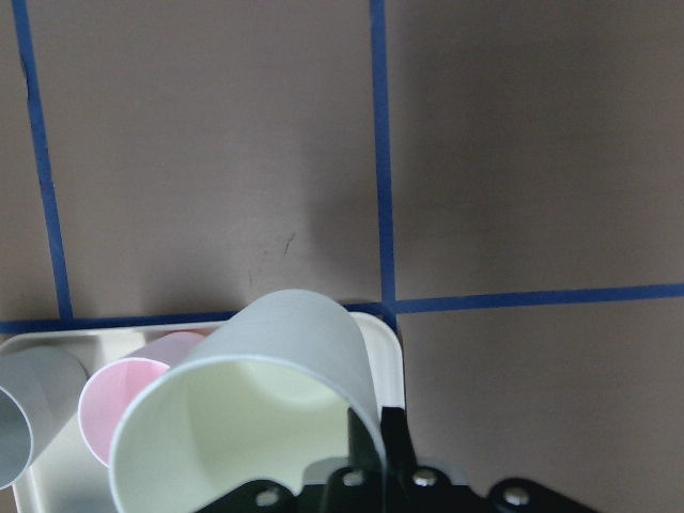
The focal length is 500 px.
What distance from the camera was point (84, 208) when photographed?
0.35 m

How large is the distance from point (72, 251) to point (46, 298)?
42mm

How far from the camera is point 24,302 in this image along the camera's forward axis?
1.209ft

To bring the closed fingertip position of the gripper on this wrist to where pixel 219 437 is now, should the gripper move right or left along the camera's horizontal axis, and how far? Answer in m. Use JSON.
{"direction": "left", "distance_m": 0.060}

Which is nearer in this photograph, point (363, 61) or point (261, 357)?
point (261, 357)

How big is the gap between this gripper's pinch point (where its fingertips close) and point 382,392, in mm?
215

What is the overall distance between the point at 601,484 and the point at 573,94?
0.958 ft

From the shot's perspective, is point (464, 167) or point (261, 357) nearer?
point (261, 357)

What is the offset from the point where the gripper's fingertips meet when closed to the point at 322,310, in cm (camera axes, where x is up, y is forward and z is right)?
(3.8, 2.6, -2.1)

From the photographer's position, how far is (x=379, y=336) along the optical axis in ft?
1.18

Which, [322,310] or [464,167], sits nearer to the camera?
[322,310]

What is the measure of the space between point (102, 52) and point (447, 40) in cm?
23.3

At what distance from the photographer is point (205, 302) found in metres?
0.36

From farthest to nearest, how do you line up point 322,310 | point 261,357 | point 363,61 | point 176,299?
1. point 176,299
2. point 363,61
3. point 322,310
4. point 261,357

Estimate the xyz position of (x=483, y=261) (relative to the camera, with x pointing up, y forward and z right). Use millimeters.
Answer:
(-2, 354, 99)

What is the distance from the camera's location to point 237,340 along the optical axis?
146 millimetres

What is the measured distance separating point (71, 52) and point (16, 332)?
20.9 centimetres

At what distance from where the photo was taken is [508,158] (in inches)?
13.43

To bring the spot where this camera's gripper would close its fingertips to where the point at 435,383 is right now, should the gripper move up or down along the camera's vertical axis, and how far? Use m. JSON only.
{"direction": "down", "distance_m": 0.036}

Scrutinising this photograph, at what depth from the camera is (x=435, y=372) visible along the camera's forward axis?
36.9 centimetres

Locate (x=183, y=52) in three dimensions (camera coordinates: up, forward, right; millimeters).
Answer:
(139, 335, -109)

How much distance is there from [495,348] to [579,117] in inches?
6.77

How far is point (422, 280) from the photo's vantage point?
1.173 feet

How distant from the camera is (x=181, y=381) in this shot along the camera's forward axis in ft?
0.58

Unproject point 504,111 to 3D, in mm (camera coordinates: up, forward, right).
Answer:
(100, 336, 109)

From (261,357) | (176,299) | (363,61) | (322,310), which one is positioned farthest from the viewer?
(176,299)

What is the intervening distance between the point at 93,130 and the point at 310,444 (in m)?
0.27
